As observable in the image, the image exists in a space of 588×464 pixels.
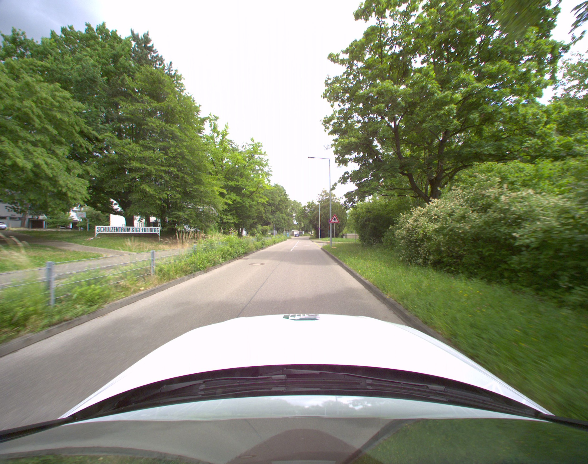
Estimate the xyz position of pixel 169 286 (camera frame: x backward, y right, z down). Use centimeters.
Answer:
(-616, -360, 155)

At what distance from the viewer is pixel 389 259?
931 centimetres

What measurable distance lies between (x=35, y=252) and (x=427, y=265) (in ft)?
56.4

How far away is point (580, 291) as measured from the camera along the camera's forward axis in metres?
3.38

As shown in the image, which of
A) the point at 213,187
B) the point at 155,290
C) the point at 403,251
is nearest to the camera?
the point at 155,290

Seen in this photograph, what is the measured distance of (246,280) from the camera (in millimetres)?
7018

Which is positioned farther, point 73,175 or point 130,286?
point 73,175

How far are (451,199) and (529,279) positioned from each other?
129 inches

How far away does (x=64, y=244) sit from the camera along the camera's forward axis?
44.2 ft

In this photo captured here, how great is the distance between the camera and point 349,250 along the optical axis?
14.4 metres

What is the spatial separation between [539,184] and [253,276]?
28.6ft

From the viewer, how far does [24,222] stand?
54410mm

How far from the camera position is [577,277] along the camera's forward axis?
12.6ft

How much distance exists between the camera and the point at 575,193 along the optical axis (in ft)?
12.1

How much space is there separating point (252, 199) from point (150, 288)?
32.8 m

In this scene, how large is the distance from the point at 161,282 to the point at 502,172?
1047 centimetres

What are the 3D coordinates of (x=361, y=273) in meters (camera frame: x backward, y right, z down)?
(-7.21, 2.06, 1.39)

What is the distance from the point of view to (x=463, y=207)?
6.03 m

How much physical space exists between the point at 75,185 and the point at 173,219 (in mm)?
7277

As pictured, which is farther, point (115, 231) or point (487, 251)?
point (115, 231)

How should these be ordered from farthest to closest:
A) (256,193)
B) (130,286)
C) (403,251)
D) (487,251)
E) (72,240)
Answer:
(256,193) → (72,240) → (403,251) → (487,251) → (130,286)

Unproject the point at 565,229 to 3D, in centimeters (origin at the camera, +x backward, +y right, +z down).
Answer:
(-392, 476, -2)
